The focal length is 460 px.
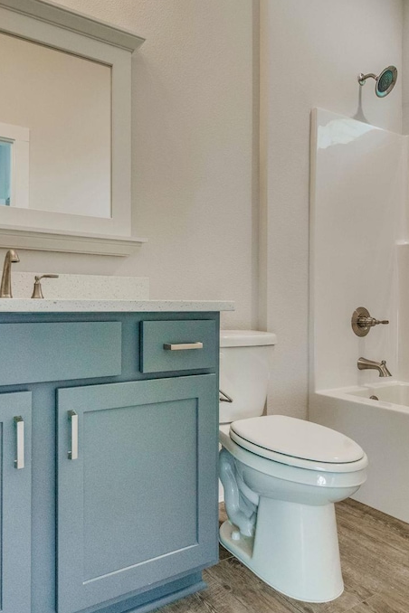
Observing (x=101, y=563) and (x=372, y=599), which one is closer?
(x=101, y=563)

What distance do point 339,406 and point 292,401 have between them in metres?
0.22

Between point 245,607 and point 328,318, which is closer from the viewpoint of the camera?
point 245,607

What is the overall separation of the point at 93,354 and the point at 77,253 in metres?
0.68

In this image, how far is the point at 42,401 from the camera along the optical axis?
1025 millimetres

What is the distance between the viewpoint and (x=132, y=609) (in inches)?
49.3

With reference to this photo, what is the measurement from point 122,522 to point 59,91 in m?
1.44

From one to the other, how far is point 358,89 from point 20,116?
188cm

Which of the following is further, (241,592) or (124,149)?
(124,149)

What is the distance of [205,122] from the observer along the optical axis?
6.63 feet

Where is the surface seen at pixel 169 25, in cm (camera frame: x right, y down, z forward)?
(-15, -118, 191)

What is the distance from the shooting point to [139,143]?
5.98ft

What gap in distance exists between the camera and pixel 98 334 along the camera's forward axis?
110 cm

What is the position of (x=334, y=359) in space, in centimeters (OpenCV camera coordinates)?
(66, 27, 240)

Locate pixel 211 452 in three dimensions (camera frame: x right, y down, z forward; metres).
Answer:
(0.02, 0.42, 1.30)

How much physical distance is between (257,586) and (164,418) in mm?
683

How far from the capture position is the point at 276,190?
7.21 feet

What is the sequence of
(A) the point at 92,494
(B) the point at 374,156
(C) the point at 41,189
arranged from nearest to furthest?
(A) the point at 92,494 → (C) the point at 41,189 → (B) the point at 374,156

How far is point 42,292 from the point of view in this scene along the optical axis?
4.94 ft

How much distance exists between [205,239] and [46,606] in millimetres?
1452

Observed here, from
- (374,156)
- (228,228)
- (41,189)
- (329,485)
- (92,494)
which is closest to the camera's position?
(92,494)

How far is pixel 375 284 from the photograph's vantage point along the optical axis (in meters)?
2.61

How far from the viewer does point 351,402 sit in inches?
84.7
